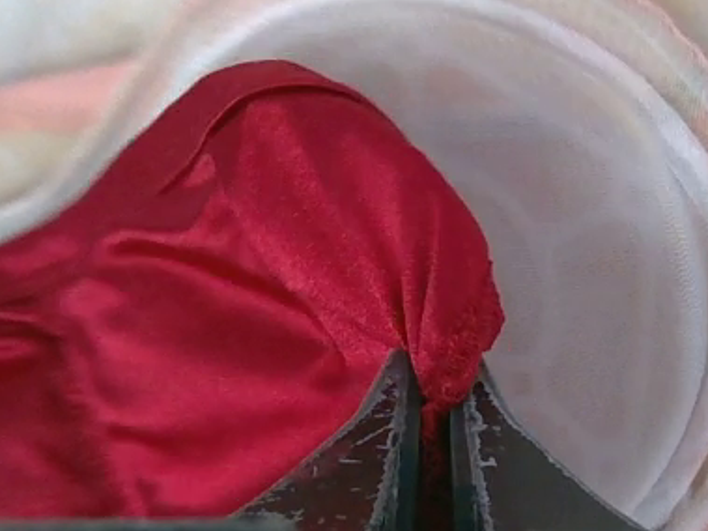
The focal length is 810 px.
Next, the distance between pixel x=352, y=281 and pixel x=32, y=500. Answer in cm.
11.2
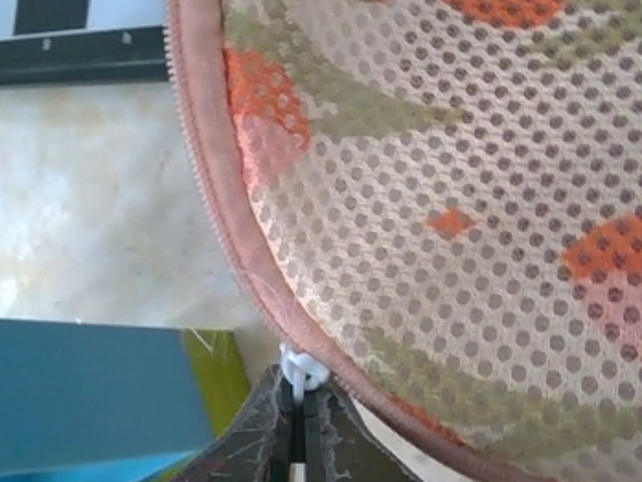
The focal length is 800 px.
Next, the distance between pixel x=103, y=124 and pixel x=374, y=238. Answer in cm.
15.7
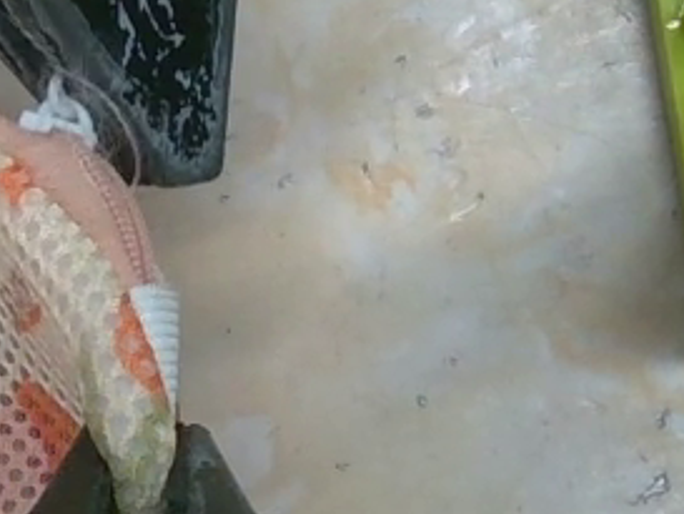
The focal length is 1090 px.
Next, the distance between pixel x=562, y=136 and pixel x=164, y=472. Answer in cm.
10.9
